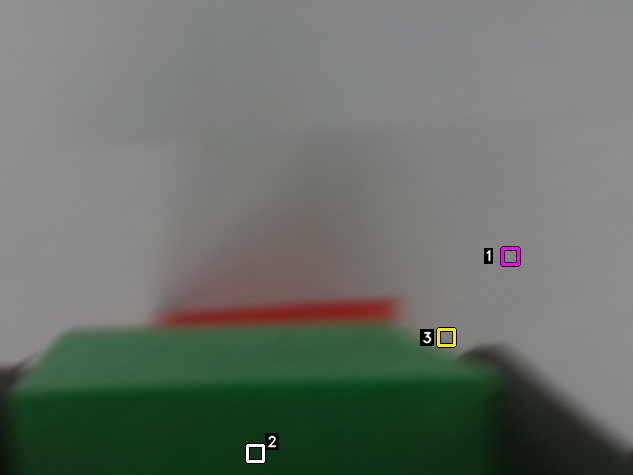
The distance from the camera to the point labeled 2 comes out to 10.1 cm.
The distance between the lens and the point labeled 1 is 26.6 cm.
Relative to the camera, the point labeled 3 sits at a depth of 26.1 cm.
